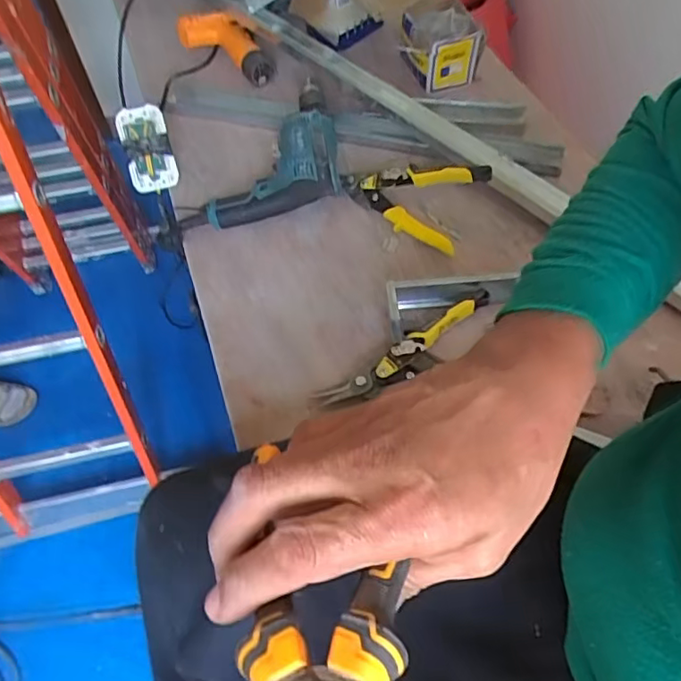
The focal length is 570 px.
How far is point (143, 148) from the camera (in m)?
0.812
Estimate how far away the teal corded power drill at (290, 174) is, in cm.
81.7
